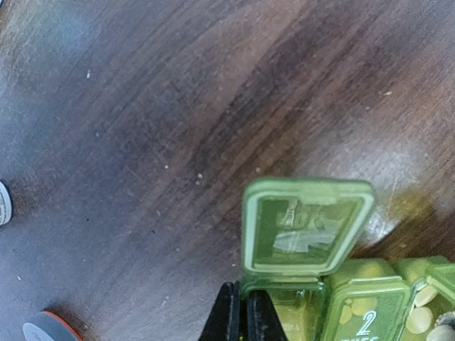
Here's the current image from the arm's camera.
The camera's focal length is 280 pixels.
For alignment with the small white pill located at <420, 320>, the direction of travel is right.
